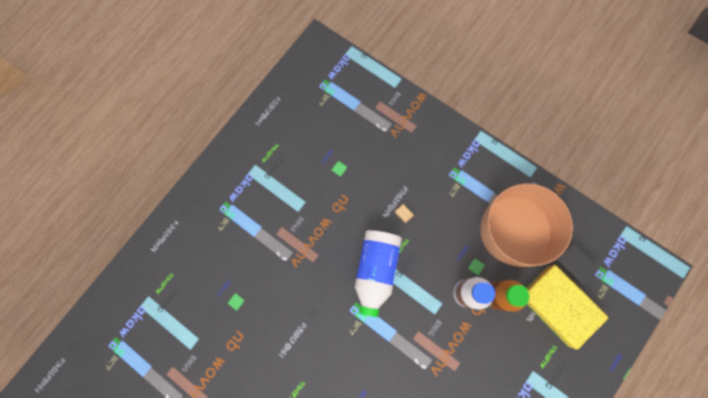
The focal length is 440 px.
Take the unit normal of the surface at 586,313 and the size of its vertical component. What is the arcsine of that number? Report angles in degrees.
90
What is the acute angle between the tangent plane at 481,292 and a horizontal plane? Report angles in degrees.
0
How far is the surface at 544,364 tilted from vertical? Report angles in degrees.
90
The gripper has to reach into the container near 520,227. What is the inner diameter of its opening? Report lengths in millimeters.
123
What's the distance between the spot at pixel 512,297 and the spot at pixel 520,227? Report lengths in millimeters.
163
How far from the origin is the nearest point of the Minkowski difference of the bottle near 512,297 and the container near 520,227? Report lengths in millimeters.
27
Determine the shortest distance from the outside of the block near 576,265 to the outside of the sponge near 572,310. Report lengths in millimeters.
9
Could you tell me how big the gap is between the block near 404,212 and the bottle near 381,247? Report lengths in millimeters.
32
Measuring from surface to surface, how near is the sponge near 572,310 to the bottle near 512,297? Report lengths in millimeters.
10
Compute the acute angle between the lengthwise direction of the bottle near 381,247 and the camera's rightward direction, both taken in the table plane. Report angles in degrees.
78
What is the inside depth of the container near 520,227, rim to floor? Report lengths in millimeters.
72
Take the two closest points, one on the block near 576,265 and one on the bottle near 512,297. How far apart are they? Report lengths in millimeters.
83
